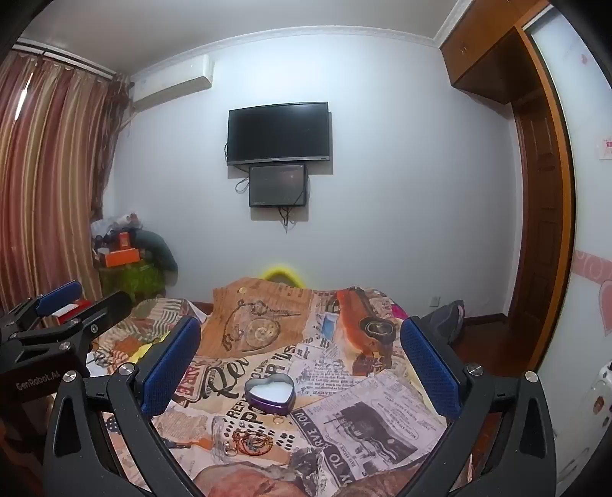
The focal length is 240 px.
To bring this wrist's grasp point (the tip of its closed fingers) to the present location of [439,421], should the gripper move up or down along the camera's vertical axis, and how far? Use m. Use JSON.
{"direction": "down", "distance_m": 0.262}

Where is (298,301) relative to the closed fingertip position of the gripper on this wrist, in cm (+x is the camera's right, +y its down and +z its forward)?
(-0.1, 17.2, 87.2)

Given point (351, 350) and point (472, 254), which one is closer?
point (351, 350)

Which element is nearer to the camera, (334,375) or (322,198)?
(334,375)

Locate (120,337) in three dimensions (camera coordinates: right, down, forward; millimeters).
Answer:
(-792, 379, 785)

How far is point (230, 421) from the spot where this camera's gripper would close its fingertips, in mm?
351

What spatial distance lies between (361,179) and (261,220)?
2.489 feet

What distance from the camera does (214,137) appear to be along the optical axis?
62.23 inches

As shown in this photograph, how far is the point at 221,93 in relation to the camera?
4.941ft

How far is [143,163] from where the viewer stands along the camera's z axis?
1.675m

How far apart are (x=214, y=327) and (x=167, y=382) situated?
2.707 feet

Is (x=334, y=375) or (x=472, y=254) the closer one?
(x=334, y=375)

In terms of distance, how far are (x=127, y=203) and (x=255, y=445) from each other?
225.8cm

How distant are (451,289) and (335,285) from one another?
0.967 metres

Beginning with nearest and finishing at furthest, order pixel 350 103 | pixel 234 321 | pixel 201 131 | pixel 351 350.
1. pixel 351 350
2. pixel 234 321
3. pixel 350 103
4. pixel 201 131

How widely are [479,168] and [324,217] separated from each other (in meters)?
1.350

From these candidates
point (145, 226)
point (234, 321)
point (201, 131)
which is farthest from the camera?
point (145, 226)

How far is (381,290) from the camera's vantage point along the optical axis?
165.3 centimetres

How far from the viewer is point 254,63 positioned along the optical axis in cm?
142.7

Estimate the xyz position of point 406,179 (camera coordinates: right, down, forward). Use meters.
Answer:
(0.759, -0.514, 1.485)

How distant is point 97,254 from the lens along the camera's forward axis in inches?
52.97

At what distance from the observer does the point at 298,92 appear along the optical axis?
1.451 m

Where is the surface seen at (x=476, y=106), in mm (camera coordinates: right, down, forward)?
(1503, -1229, 1261)

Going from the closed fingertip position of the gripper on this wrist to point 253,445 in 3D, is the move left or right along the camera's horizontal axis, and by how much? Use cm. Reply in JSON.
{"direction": "left", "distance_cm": 7.1}

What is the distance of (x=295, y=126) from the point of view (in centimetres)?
144.6

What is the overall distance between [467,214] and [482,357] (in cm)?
109.1

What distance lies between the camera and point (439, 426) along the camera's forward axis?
0.873 ft
